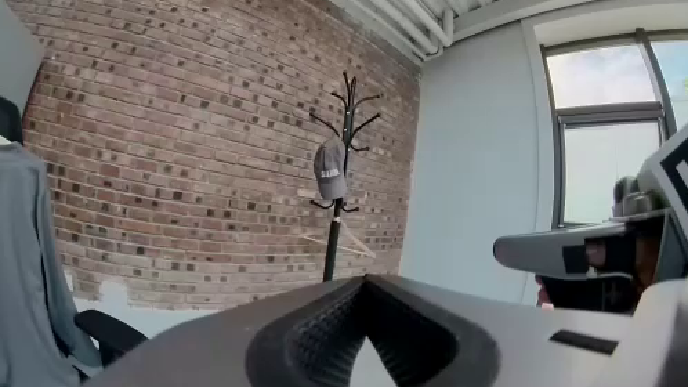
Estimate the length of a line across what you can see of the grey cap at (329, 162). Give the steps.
True size ~ 27.2 cm
Edge pixels: (328, 140), (331, 199)
Apparent size = sqrt((331 - 328)**2 + (199 - 140)**2) = 59 px
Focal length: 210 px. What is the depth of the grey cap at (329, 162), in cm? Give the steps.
Distance from the camera = focal length * true size / apparent size = 210 * 27.2 / 59 = 96.8 cm
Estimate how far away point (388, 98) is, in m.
1.795
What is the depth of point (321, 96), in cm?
135.7
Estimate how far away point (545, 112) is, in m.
1.232
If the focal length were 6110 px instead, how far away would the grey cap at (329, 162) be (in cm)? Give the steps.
Distance from the camera = focal length * true size / apparent size = 6110 * 27.2 / 59 = 2816.8 cm
